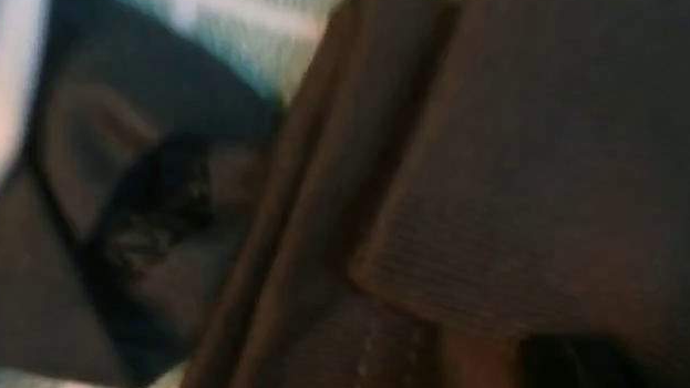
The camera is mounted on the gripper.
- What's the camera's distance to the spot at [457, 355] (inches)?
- The camera is 4.5 in from the spot at [457, 355].
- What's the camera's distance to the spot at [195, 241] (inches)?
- The camera is 3.9 in from the spot at [195, 241].
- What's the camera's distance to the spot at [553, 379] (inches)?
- The camera is 4.1 in from the spot at [553, 379].
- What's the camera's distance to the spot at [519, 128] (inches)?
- The camera is 4.6 in from the spot at [519, 128].
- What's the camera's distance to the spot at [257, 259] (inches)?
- The camera is 4.1 in from the spot at [257, 259].
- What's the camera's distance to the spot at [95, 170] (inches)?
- The camera is 3.6 in from the spot at [95, 170].
